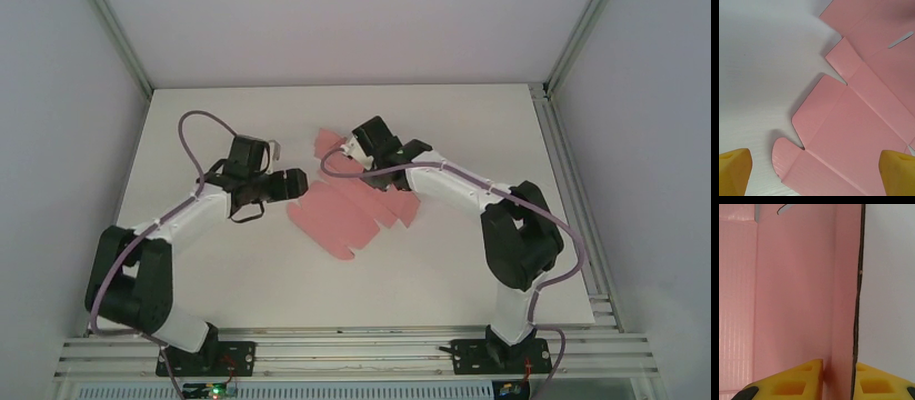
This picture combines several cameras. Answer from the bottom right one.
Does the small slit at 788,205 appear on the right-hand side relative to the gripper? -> No
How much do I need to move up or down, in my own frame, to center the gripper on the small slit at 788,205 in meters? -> up 0.078
